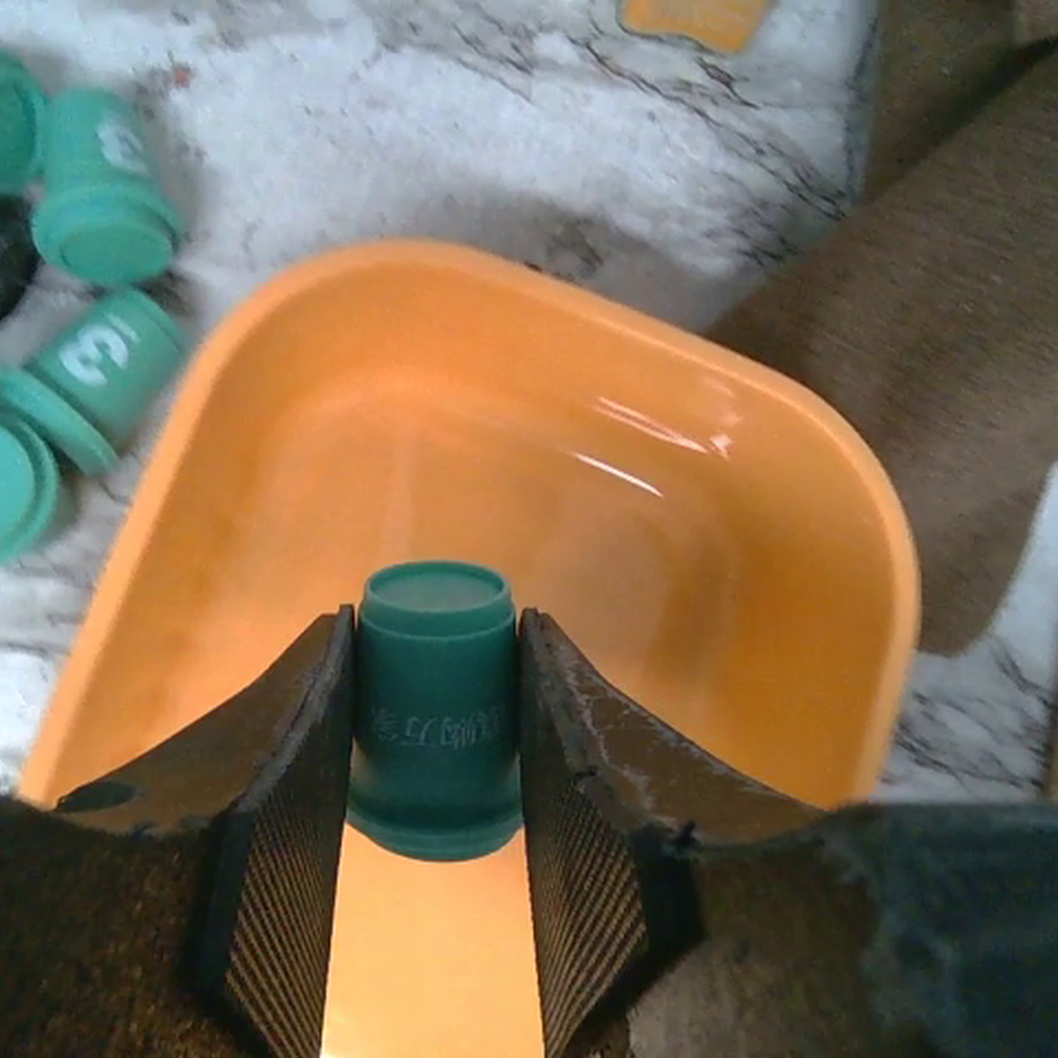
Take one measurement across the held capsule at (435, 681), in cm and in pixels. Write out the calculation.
Physical size: about 4.7 cm
Edge pixels: (435, 560), (435, 860)
Apparent size = 860 - 560 = 300 px
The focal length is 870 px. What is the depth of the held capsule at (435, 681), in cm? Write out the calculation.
Depth = focal length * physical size / apparent size = 870 * 4.7 / 300 = 13.6 cm
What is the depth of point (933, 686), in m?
0.256
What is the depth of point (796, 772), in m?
0.199
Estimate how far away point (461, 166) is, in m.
0.254
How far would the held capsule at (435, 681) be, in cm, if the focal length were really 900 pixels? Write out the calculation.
Depth = focal length * physical size / apparent size = 900 * 4.7 / 300 = 14.1 cm
